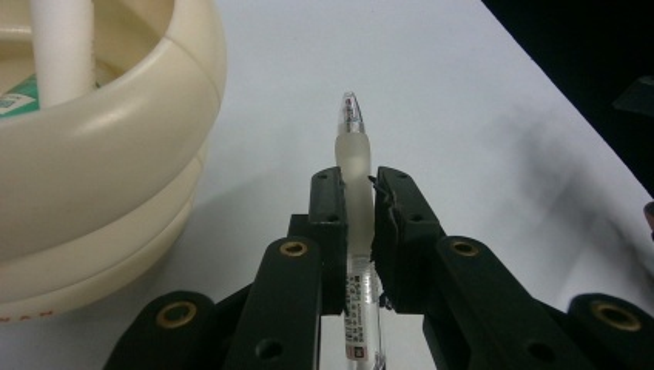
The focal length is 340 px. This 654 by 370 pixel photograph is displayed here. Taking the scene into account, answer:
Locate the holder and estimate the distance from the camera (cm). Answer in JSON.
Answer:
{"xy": [101, 147], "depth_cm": 5.6}

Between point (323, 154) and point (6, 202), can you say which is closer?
point (6, 202)

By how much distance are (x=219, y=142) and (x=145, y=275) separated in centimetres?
7.2

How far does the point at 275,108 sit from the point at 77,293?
0.434 ft

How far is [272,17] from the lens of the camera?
0.231 meters

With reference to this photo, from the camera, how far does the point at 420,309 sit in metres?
0.080

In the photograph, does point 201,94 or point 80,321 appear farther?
point 80,321

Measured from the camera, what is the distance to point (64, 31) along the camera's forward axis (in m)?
0.080

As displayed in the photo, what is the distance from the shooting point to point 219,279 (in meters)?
0.144

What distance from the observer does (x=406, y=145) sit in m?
0.235

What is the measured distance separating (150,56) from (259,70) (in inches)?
5.94

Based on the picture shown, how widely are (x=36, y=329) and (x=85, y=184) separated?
3.73 inches

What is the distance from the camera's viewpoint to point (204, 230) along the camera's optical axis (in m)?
0.151

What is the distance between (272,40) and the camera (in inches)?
8.72

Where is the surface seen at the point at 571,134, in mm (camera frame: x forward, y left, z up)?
(357, -263, 55)

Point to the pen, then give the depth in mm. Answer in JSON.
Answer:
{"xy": [357, 165], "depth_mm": 99}

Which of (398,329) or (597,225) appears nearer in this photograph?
(398,329)

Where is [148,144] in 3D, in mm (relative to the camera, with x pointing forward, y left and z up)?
(62, 33, 8)

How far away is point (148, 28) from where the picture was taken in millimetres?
105
